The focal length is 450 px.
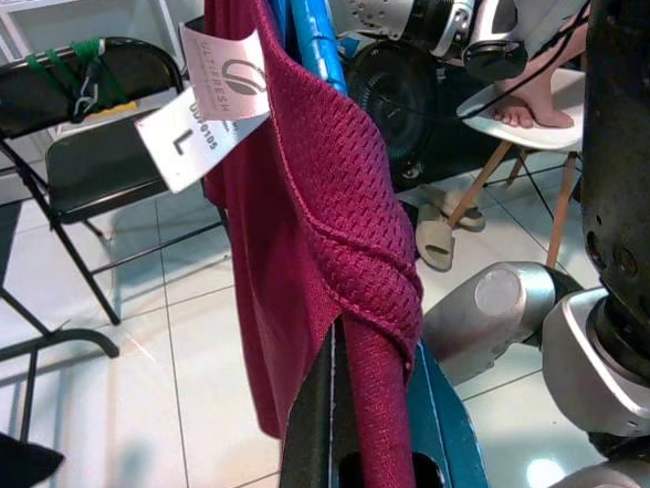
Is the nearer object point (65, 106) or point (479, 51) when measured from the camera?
point (479, 51)

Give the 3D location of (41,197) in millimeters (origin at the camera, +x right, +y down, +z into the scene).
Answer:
(-665, -109, 1055)

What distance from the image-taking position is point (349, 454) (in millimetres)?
63

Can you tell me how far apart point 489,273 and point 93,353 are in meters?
1.093

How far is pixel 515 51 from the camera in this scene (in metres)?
0.403

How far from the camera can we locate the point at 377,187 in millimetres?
71

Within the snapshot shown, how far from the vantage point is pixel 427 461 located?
2.48 inches

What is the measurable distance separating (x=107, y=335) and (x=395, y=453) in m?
1.329

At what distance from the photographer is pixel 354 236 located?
69 mm

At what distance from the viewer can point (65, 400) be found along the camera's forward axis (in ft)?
3.612

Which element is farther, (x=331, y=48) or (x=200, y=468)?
(x=200, y=468)

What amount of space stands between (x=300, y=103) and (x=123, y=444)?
1152mm

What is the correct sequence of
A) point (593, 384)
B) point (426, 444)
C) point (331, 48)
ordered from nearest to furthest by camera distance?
point (426, 444), point (331, 48), point (593, 384)

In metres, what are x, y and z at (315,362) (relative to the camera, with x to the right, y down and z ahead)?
(-0.002, 0.019, 0.074)

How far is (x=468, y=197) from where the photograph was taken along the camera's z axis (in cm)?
127.3

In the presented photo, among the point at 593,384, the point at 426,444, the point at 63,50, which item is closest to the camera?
the point at 426,444

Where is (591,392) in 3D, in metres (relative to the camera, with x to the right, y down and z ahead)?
(0.208, 0.116, 0.344)

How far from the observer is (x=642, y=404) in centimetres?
31.3

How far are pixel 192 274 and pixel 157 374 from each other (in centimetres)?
33.5

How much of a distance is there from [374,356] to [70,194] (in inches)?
48.93

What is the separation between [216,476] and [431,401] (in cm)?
103.2

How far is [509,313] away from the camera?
1.434ft
